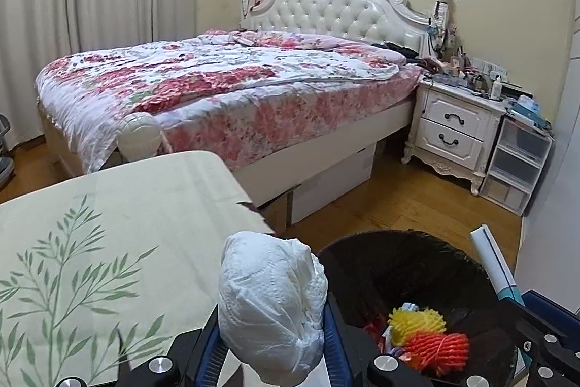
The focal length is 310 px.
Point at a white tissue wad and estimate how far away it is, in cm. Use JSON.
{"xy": [272, 280], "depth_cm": 9.5}
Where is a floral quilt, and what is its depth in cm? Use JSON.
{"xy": [241, 97], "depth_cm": 75.4}
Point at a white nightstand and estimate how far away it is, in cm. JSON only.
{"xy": [455, 126], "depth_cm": 147.8}
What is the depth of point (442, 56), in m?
1.61
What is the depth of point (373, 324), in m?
0.37
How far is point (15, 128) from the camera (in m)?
1.92
